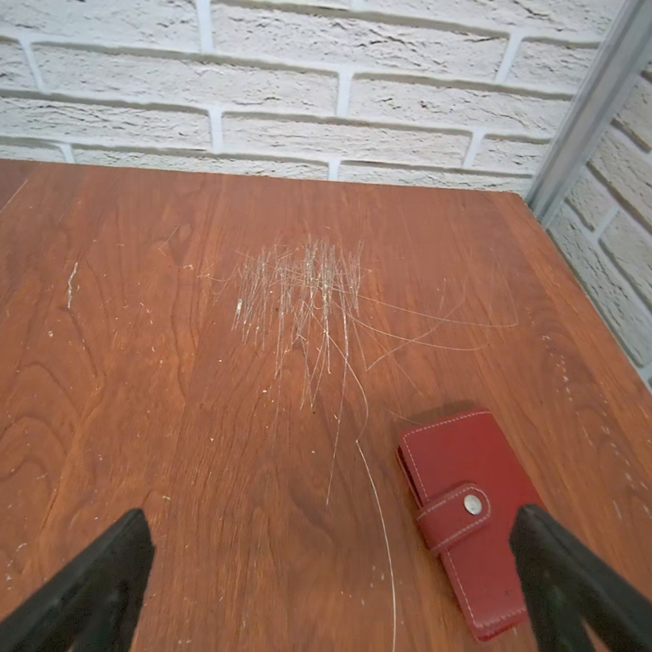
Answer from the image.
Prompt: Does the card holder at (x=468, y=495) sit on the left-hand side of the gripper in this picture?
Response: No

Prompt: Estimate how far from the lens the card holder at (x=468, y=495) is. Roughly is fine.
Response: The camera sees the card holder at (x=468, y=495) at a depth of 22 cm.

